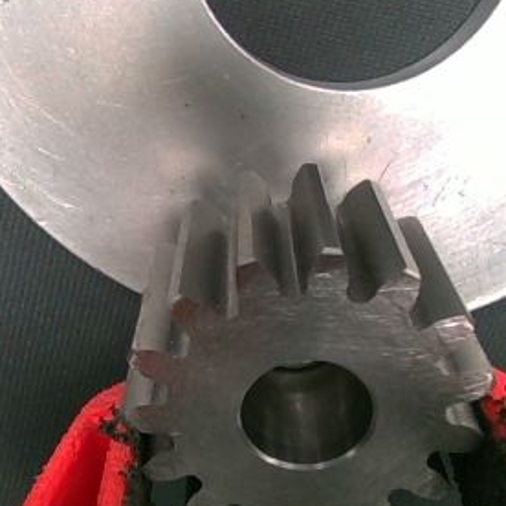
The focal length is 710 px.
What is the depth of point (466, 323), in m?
0.075
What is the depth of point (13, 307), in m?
0.126
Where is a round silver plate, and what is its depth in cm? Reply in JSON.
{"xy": [44, 46], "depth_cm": 10.4}
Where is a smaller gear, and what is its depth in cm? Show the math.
Pixel: (305, 395)
Opposite edges: (153, 434), (451, 285)
Size in pixels = sqrt((451 - 153)^2 + (434 - 285)^2) = 333 px
Real size: about 3.7 cm
Depth = focal length * real size / size in pixels = 710 * 3.7 / 333 = 7.9 cm
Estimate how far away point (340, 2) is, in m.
0.110
